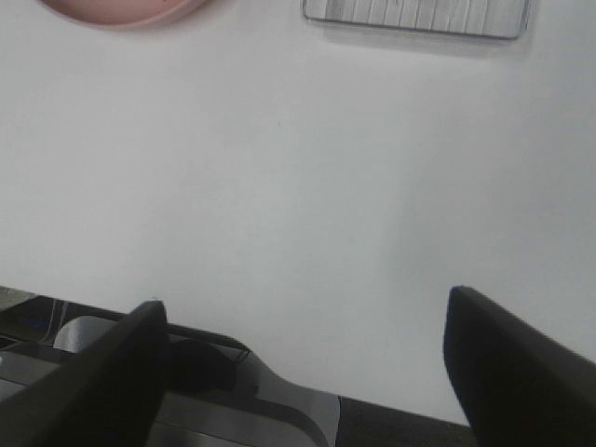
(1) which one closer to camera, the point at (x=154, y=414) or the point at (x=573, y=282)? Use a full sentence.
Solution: In the depth comparison of the point at (x=154, y=414) and the point at (x=573, y=282), the closer one is the point at (x=154, y=414).
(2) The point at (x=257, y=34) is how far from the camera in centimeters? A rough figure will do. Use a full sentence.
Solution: The range from the camera to the point at (x=257, y=34) is 35 cm.
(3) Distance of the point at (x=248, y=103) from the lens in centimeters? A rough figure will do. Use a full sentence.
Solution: In this image, the depth of the point at (x=248, y=103) is roughly 35 cm.
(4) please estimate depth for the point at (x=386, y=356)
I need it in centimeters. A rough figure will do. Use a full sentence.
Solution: The point at (x=386, y=356) has a depth from the camera of 33 cm.
